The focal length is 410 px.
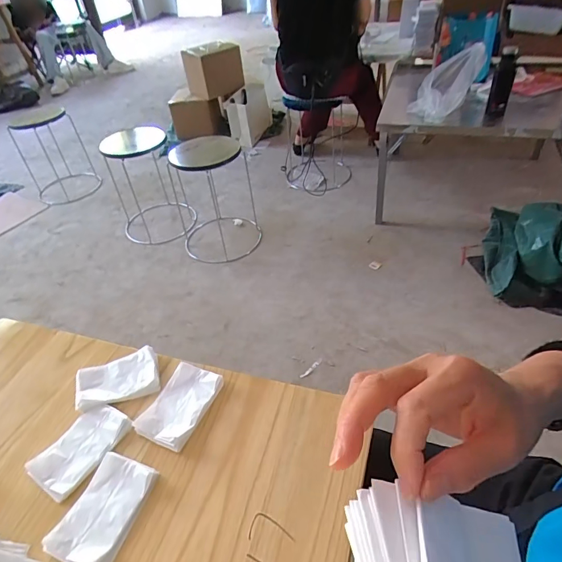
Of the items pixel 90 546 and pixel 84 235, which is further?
pixel 84 235

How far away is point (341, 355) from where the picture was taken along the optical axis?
122.7cm

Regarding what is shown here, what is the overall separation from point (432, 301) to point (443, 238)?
340mm

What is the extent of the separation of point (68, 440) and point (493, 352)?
111.8cm

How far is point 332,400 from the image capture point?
607 millimetres

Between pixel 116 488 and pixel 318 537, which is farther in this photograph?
pixel 116 488

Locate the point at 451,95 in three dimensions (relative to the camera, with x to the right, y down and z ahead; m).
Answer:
(0.546, -0.593, 1.302)

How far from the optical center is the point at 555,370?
28.1 cm

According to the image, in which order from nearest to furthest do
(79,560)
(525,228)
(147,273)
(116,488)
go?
(79,560) → (116,488) → (525,228) → (147,273)

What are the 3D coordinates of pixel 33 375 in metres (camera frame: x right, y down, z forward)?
(-0.420, 0.161, 0.692)

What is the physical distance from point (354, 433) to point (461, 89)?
140.4 cm

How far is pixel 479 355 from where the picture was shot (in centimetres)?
120.0

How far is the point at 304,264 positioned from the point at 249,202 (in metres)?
0.492

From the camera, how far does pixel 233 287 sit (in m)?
1.494

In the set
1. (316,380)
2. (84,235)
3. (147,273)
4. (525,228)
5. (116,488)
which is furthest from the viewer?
(84,235)

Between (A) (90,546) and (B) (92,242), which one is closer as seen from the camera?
(A) (90,546)

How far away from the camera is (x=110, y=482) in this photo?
54.1cm

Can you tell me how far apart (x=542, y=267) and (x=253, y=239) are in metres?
1.013

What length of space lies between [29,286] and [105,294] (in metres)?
0.327

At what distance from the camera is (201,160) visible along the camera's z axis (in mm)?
1409

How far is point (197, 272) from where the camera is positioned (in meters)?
1.559

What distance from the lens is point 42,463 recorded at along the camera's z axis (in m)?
0.557

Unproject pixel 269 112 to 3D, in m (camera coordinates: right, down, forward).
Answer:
(-0.064, -0.928, 2.237)
